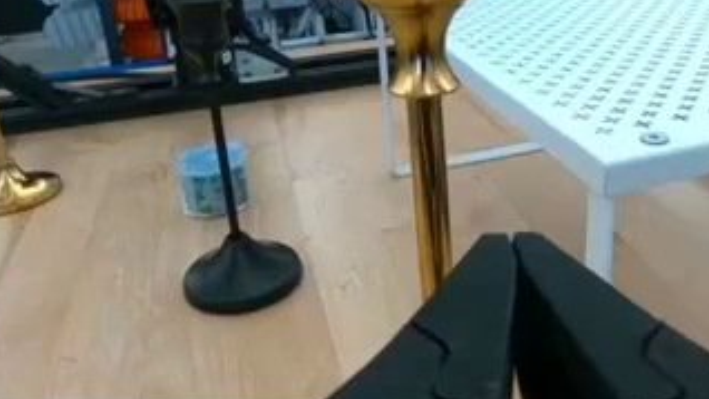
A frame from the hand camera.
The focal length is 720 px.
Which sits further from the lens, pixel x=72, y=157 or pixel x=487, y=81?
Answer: Pixel x=72, y=157
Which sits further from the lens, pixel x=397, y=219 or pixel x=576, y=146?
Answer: Pixel x=397, y=219
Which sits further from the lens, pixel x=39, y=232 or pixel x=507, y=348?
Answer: Pixel x=39, y=232
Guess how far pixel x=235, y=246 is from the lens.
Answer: 44.8 centimeters
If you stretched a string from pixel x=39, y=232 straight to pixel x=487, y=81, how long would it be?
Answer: 35.6 centimeters
